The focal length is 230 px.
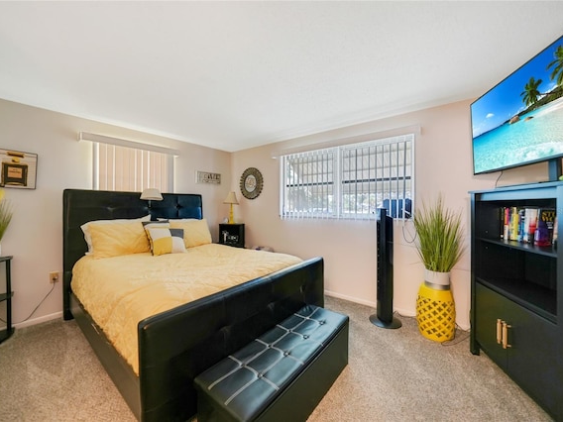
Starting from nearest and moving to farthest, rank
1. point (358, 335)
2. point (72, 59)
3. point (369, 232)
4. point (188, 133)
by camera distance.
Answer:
point (72, 59)
point (358, 335)
point (369, 232)
point (188, 133)

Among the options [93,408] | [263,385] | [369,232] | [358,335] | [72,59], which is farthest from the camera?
[369,232]

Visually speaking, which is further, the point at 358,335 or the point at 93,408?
the point at 358,335

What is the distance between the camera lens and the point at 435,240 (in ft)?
7.11

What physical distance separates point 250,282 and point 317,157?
225cm

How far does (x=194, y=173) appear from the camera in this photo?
3762 millimetres

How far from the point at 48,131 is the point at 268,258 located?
2737 mm

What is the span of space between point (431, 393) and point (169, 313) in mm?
1733

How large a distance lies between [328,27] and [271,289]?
177 cm

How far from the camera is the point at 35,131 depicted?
7.63 ft

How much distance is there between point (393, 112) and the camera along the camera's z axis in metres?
2.63

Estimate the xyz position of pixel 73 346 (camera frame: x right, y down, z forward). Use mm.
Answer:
(-1840, 1198, 1969)

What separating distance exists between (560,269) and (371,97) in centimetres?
190

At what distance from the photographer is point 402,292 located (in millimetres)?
2637

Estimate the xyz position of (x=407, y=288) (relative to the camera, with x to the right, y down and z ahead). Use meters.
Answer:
(1.40, 0.87, 2.61)

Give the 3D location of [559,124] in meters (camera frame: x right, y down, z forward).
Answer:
(1.60, -0.50, 1.38)

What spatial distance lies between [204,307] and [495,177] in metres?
2.68

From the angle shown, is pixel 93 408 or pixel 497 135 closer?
pixel 93 408

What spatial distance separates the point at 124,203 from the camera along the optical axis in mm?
2854

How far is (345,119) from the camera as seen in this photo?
113 inches

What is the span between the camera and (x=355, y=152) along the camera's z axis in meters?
2.96

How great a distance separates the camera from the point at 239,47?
158cm

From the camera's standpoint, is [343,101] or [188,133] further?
[188,133]
